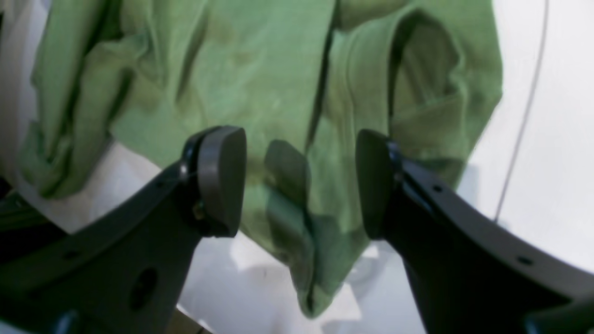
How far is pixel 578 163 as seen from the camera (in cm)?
11.9

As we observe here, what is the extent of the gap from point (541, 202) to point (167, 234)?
17.1 centimetres

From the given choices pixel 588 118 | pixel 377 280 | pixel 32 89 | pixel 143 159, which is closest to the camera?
pixel 588 118

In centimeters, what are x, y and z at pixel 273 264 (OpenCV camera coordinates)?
(-2.2, 8.4, 22.1)

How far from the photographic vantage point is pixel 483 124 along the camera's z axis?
13.1 centimetres

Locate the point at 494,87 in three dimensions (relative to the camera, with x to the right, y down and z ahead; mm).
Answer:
(98, -40, 126)

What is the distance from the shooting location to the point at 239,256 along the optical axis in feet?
0.790

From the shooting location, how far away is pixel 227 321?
265mm

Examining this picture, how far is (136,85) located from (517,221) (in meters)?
0.310

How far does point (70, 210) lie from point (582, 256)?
602 millimetres

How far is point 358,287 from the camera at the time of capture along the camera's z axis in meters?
0.185

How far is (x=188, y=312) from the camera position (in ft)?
0.971

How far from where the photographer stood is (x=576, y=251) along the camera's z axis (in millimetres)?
125

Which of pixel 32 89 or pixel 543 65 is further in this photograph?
pixel 32 89

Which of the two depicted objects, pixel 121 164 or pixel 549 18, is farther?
pixel 121 164

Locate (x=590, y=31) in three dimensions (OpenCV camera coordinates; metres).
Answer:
(0.132, -0.061, 0.111)

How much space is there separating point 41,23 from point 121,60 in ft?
0.956

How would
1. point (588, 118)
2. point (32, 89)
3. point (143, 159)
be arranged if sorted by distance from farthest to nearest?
point (32, 89), point (143, 159), point (588, 118)

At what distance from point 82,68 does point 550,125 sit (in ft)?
1.257

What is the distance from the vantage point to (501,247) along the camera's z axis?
53mm

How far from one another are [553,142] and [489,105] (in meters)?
0.035

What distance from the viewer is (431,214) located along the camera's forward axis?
67mm

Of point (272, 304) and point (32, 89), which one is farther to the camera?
point (32, 89)
